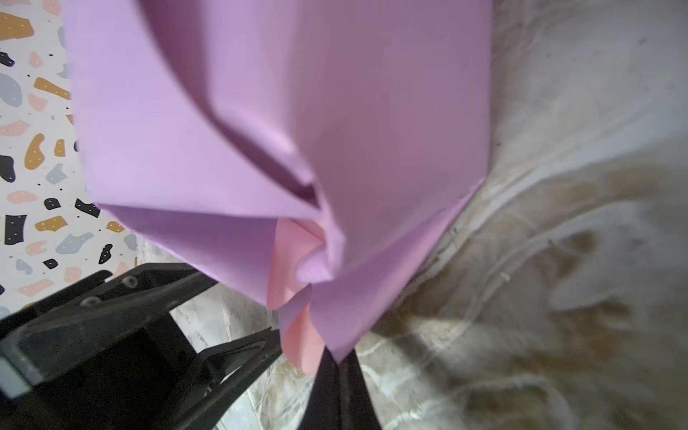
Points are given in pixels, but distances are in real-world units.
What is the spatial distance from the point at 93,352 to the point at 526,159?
170 mm

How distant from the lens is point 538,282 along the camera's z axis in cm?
7.0

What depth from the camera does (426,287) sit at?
0.09 metres

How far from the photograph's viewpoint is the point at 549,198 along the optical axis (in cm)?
6.7

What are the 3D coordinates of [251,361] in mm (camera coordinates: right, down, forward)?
(-44, 71, 122)

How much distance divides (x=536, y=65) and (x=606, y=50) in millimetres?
13

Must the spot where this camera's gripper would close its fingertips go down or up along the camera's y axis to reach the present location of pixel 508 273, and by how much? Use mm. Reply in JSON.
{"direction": "up", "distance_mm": 33}

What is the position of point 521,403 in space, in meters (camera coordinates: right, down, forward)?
(0.056, 0.055, 0.074)

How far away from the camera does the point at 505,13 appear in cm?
7.2

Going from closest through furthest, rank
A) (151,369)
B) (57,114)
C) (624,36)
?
(624,36), (151,369), (57,114)

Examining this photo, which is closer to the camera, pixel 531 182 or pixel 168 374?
pixel 531 182

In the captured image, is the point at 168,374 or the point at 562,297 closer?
the point at 562,297

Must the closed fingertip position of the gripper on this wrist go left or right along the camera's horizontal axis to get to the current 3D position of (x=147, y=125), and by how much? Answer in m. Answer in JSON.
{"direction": "left", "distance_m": 0.039}

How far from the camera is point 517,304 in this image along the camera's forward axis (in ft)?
0.24

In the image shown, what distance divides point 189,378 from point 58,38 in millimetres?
714

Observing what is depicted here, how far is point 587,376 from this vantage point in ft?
0.21

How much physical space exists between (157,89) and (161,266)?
0.425 ft

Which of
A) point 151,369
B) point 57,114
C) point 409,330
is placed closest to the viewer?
point 409,330

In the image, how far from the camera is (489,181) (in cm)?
7.7

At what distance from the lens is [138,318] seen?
10.3cm

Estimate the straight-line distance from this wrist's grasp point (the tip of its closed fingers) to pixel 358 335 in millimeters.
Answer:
17

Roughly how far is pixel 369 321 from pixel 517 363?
0.05 metres

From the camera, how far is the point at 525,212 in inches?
2.79

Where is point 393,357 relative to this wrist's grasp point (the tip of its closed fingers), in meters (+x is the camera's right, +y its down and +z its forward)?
(0.024, 0.007, 0.009)

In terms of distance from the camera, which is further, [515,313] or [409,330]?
[409,330]

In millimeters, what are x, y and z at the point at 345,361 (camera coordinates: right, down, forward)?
(2, 45, 79)
